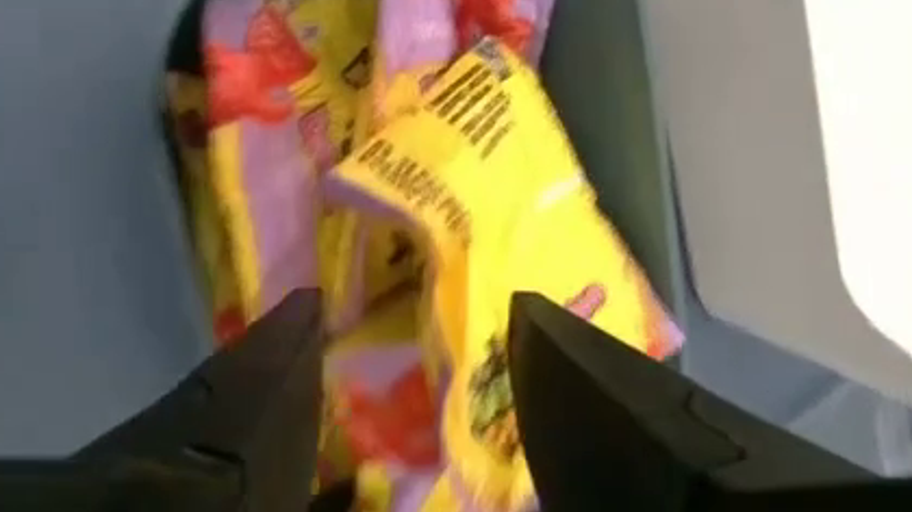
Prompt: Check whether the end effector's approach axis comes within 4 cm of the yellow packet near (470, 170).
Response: Yes.

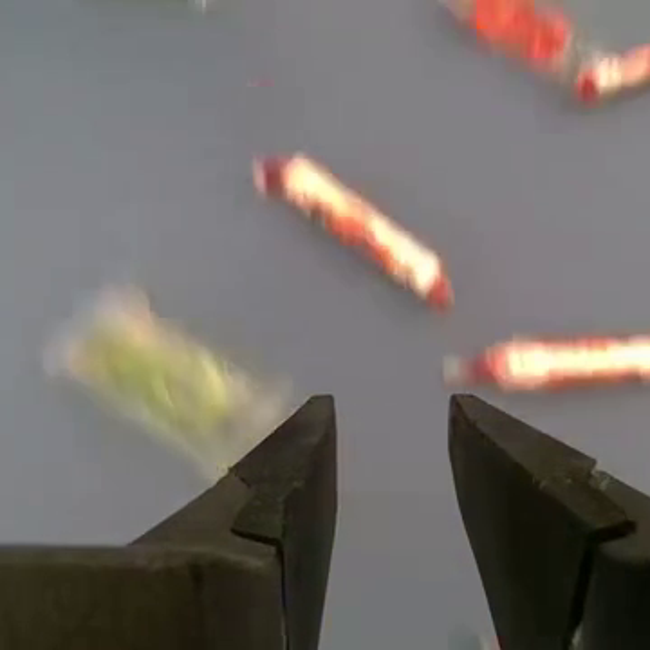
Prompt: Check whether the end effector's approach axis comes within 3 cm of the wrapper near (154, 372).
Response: No.

